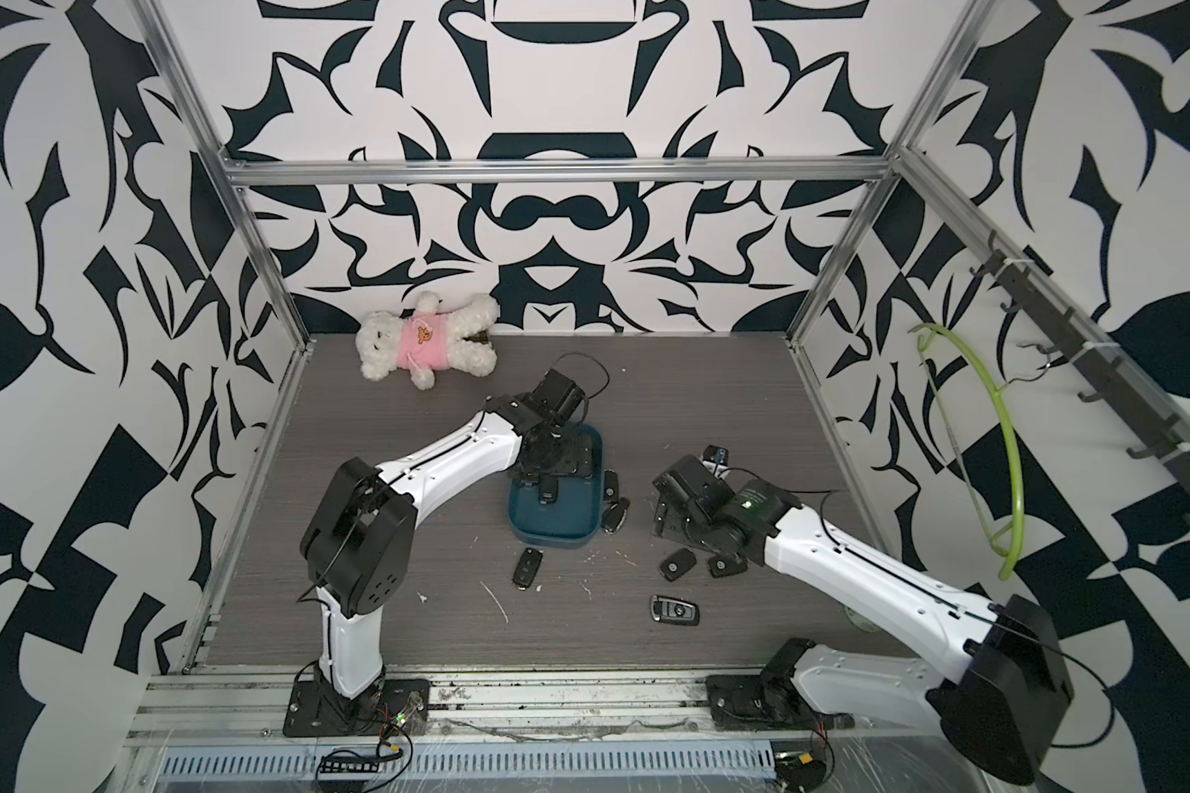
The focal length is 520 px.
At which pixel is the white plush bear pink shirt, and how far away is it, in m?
(423, 342), 1.101 m
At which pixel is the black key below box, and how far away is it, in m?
(527, 567), 0.868 m
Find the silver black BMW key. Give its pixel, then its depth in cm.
(664, 610), 82.8 cm
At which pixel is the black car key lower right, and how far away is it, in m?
(717, 566), 0.873 m
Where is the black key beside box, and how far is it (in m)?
(616, 512), 0.946 m
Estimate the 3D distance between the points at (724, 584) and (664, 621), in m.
0.13
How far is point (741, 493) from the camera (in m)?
0.59
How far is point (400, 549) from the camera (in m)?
0.49
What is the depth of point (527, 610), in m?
0.84
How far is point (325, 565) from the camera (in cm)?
50.0
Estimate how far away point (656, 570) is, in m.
0.88
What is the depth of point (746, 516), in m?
0.56
